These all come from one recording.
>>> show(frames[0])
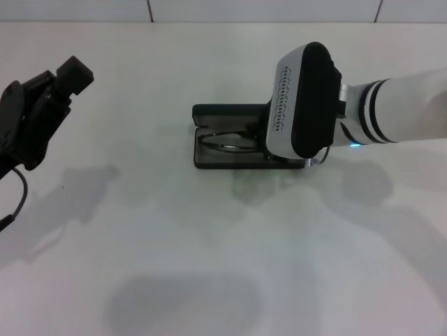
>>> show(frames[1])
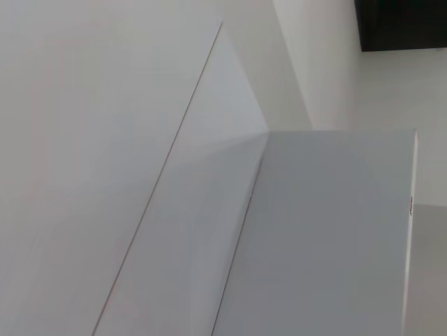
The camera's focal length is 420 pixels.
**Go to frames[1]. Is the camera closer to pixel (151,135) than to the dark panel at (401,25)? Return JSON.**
{"answer": true}

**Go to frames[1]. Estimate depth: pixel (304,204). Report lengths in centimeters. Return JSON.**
{"answer_cm": 102.8}

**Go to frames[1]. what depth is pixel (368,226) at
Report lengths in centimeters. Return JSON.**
{"answer_cm": 95.0}

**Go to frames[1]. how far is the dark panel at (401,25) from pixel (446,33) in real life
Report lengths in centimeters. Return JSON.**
{"answer_cm": 25.3}

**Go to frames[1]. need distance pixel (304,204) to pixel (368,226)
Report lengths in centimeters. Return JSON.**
{"answer_cm": 15.4}

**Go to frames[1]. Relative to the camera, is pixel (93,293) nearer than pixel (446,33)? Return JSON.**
{"answer": true}

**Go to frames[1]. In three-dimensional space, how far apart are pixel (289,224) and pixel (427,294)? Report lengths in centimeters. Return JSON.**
{"answer_cm": 115.5}

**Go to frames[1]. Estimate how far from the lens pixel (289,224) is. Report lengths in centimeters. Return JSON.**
{"answer_cm": 100.9}

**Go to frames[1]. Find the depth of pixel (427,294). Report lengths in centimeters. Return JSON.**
{"answer_cm": 182.1}

